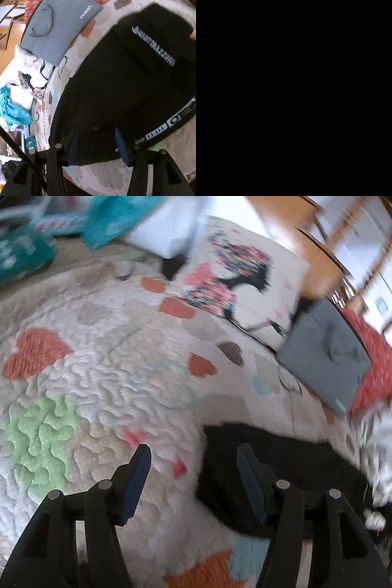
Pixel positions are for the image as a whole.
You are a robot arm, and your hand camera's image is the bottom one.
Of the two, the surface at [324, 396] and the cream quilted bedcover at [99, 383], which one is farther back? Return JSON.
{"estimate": "surface at [324, 396]"}
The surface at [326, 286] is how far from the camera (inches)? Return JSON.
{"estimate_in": 19.8}
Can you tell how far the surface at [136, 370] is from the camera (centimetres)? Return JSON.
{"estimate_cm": 23.1}
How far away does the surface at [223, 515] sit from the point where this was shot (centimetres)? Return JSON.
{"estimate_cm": 15.4}
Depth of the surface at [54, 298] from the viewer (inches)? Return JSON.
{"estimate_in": 7.6}
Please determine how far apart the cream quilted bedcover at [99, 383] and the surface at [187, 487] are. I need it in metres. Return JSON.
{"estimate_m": 0.144}
